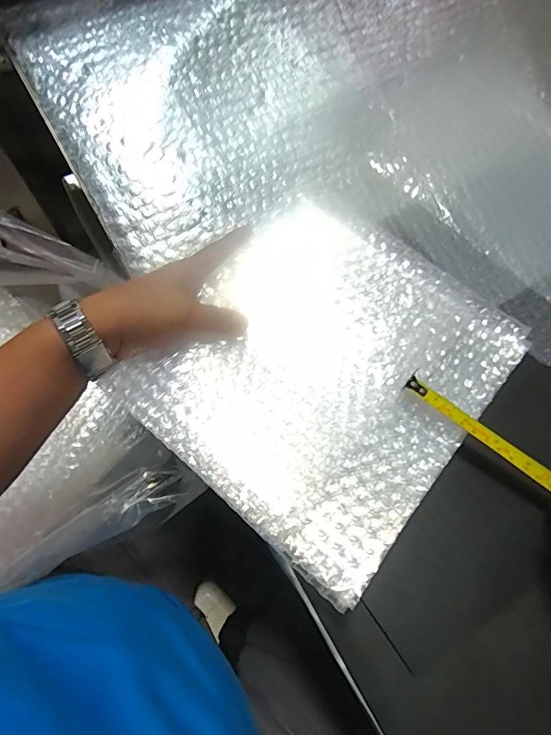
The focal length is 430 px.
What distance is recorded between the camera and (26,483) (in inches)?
16.91

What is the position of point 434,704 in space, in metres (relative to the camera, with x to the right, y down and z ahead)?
(0.097, 0.206, 0.265)

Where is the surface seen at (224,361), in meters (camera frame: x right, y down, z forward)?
(-0.040, -0.005, 0.334)

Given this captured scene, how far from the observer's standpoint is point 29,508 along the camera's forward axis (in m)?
0.423

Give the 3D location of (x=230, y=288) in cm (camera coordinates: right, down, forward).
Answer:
(-3.7, -6.5, 35.7)

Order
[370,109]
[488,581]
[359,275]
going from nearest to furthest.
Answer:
[488,581] < [359,275] < [370,109]

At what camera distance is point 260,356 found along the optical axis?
33.7cm

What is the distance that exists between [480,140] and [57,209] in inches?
29.99

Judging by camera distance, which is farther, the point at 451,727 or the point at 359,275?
the point at 359,275

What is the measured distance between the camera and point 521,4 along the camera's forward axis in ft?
1.700

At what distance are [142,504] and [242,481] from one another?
128 mm

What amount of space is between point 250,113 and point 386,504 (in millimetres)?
382

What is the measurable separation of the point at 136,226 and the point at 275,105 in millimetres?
192

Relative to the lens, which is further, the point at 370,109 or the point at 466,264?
the point at 370,109

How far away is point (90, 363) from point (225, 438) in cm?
11.1

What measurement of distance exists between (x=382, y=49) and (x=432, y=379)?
1.265ft

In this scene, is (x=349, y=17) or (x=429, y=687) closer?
(x=429, y=687)

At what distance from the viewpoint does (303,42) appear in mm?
452

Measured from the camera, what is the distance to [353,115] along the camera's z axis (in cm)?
44.9

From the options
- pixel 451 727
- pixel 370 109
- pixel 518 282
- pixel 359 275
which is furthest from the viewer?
pixel 370 109

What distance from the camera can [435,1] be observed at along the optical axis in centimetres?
49.3

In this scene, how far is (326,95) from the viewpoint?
1.476 ft

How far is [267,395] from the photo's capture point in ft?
1.059
